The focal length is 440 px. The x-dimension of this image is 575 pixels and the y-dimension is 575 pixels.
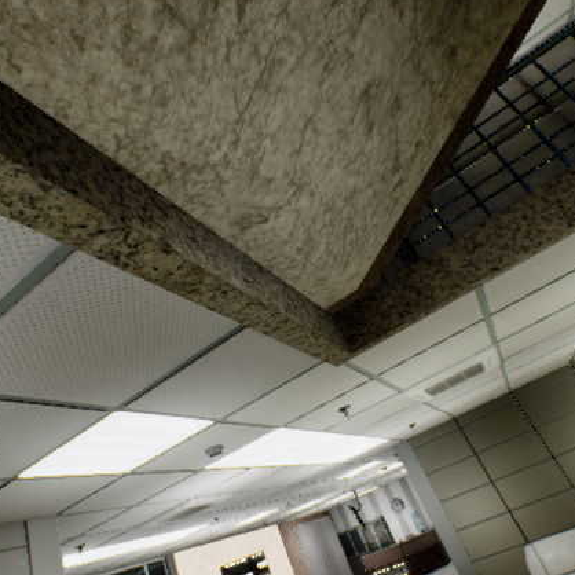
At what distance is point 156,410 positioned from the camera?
259 centimetres

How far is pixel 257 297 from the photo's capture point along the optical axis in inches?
72.8

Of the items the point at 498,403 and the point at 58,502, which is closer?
the point at 58,502

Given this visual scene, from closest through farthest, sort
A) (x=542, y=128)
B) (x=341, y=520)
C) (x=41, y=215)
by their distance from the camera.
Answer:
(x=41, y=215)
(x=542, y=128)
(x=341, y=520)

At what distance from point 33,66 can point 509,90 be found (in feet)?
10.4

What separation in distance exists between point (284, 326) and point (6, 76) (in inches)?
56.0

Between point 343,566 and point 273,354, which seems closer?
point 273,354

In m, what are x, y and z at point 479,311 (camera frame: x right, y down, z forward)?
(1.41, 0.20, 3.39)

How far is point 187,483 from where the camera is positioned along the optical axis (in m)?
4.55

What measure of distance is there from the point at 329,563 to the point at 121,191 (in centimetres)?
1951

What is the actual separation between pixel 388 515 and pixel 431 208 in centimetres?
1907

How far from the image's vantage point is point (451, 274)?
106 inches

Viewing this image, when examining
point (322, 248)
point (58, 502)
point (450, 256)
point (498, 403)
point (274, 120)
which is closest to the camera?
point (274, 120)

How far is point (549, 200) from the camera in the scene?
8.52 feet

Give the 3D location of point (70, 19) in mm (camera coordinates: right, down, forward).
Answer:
(-515, -622, 1075)

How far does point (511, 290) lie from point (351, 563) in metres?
19.1

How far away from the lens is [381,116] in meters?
2.23

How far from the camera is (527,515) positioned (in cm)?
703

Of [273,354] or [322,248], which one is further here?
[273,354]

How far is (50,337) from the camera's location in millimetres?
1621

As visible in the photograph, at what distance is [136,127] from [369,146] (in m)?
1.25

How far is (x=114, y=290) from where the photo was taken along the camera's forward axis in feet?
5.11

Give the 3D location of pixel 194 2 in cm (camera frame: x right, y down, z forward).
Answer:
(-26, -78, 129)
